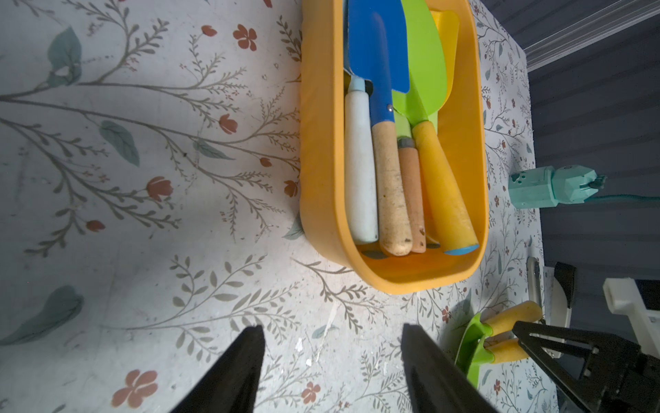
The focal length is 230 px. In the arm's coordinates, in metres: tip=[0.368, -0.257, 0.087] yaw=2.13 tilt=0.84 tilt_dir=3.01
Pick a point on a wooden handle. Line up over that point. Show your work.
Wooden handle: pixel (395, 234)
Going straight down, the gripper lands at: (267, 302)
Gap right in the image ≈ 0.070 m
Gap up in the image ≈ 0.040 m
Image right, in the arm's axes = (cos(yaw), sin(yaw)) = (cos(2.13), sin(2.13)) = (-0.531, 0.848)
Image up, in the arm's axes = (-sin(yaw), cos(yaw)) = (-0.848, -0.531)
Move = gap right × image right + gap up × image up = 0.070 × (-0.531, 0.848) + 0.040 × (-0.848, -0.531) = (-0.071, 0.038) m
Target = tip + move = (0.368, -0.257) + (-0.071, 0.038) = (0.297, -0.219) m
Length of the move = √((-0.071)² + 0.038²) = 0.081 m
Already lined up (within 0.02 m)? 0.081 ≥ 0.02, so no
